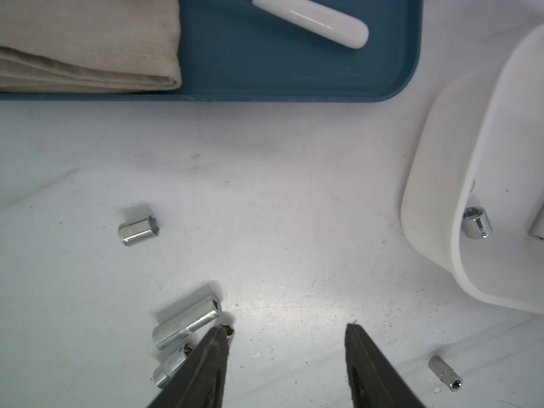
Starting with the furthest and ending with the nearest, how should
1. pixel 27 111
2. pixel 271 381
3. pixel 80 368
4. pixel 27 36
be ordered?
pixel 271 381 → pixel 80 368 → pixel 27 111 → pixel 27 36

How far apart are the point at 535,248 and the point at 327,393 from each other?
9.87 inches

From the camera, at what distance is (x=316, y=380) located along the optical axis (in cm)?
21.3

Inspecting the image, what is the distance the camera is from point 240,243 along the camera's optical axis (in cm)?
17.8

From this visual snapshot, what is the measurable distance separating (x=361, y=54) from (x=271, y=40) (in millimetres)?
67

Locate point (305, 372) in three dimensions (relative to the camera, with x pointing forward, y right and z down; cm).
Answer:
(20.9, 3.0, 14.4)

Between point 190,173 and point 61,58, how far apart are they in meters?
0.082

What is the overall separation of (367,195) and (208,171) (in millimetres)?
127

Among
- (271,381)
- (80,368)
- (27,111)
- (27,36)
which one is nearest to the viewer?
(27,36)

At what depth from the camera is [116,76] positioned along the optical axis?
13.0 cm

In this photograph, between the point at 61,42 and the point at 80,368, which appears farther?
the point at 80,368

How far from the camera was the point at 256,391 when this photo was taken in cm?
20.3

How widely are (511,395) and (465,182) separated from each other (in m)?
0.320

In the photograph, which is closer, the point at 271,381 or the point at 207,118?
the point at 207,118

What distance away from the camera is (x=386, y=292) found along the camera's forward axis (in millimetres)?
210

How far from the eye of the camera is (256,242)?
0.180 meters

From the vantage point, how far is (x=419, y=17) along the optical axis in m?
0.161

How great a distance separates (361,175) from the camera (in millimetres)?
186

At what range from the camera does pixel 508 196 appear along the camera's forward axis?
0.696 ft

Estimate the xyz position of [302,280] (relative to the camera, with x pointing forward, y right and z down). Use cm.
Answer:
(19.3, 2.6, 6.0)

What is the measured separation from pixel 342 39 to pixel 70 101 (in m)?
0.179

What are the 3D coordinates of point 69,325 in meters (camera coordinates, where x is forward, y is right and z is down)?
(0.166, -0.143, 0.080)

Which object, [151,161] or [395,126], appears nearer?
[151,161]
